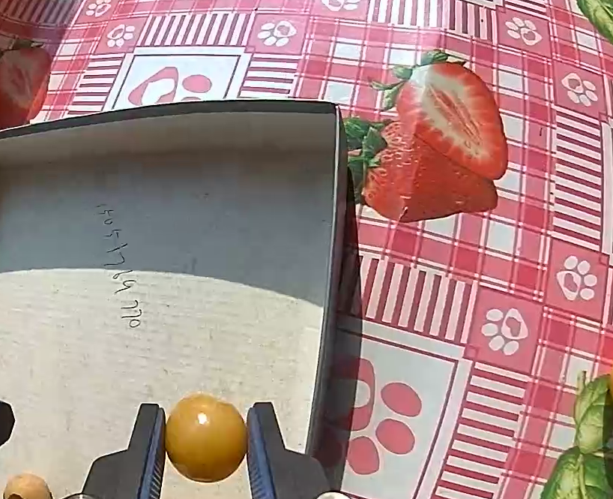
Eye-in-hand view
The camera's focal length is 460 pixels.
1. Seen from the camera, which is farther off, the spot at pixel (301,225) or the smooth yellow-orange cherry tomato at (206,437)?
the spot at pixel (301,225)
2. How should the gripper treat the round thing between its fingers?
Hold it with a light, even squeeze so it doesn't get crushed or slip out.
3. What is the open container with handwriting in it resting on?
A patterned tablecloth
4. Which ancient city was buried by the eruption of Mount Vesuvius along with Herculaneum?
Pompeii
5. I want to know how far the red strawberry-pattern cloth at (439,14) is from the camera. Use centimetres.
20.9 cm
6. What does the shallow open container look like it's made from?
It looks like it is made of cardboard.
